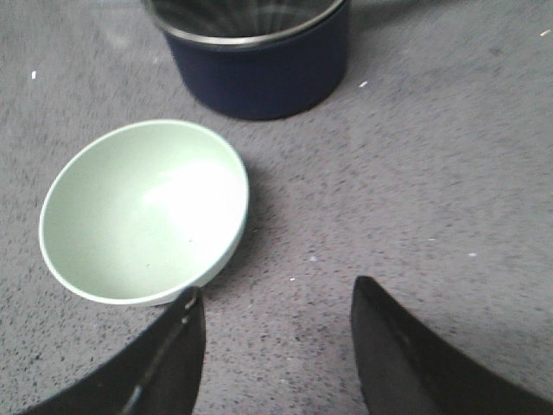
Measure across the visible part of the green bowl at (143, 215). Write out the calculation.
Actual span ≈ 13.6 cm
Edges: (41, 212), (246, 212)
Apparent span = 246 - 41 = 205 px
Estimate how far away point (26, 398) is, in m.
0.27
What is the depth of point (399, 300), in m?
0.28
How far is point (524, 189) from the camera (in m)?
0.31
